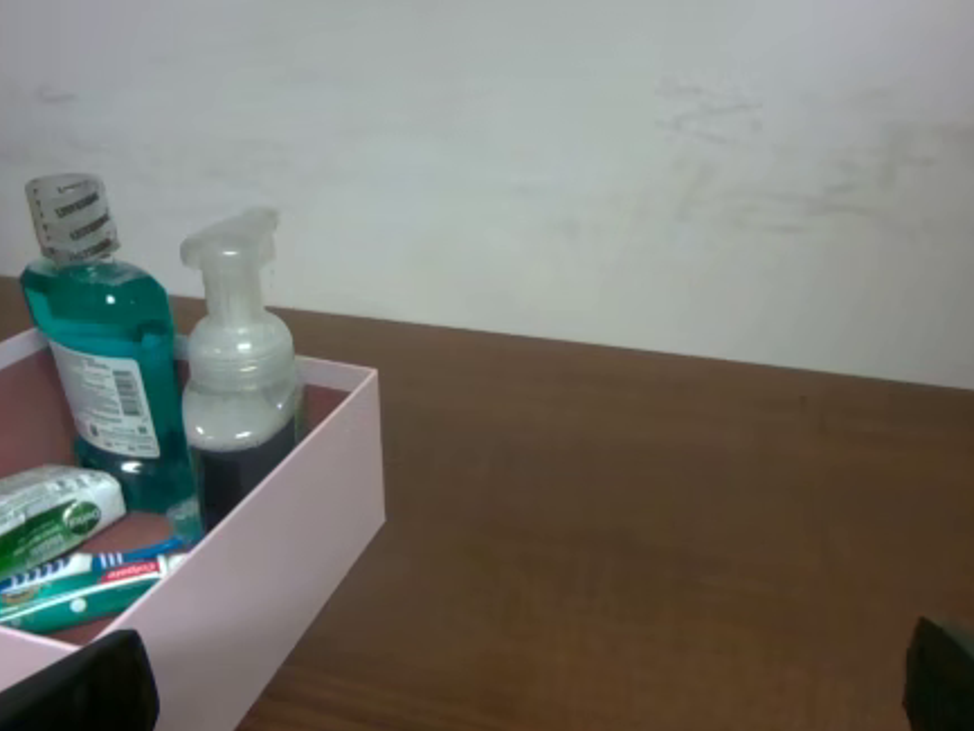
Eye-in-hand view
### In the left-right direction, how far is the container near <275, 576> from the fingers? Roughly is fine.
It comes to 9 centimetres left.

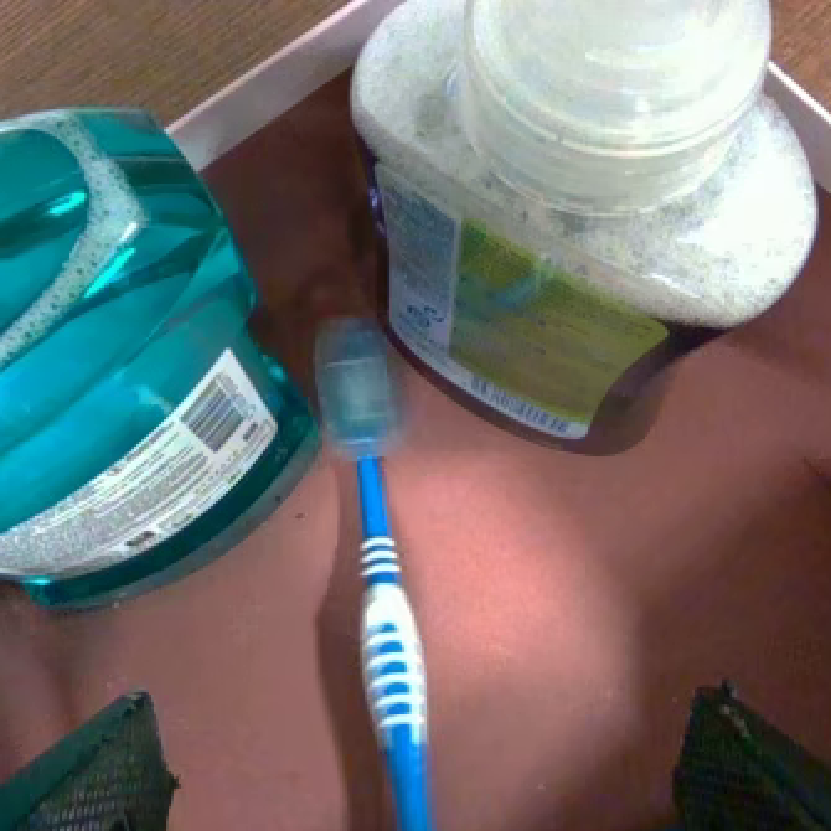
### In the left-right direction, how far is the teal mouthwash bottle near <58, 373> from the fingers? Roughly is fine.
It comes to 4 centimetres left.

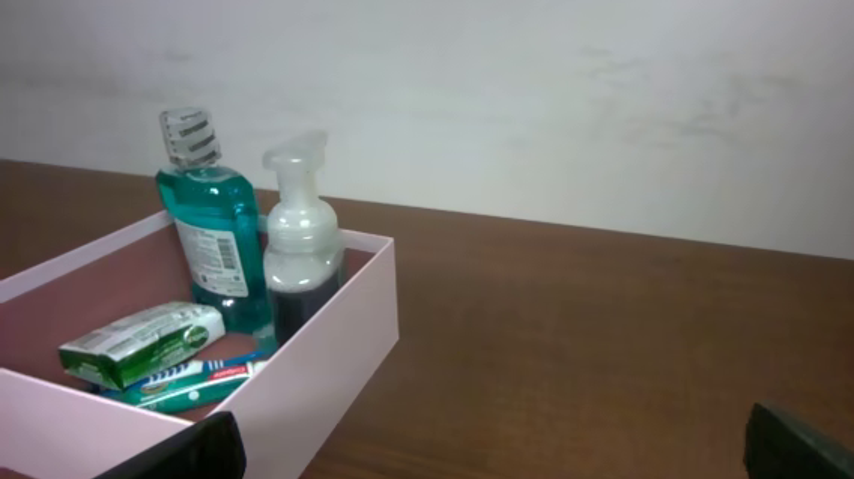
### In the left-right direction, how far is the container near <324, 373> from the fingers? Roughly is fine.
It comes to 9 centimetres left.

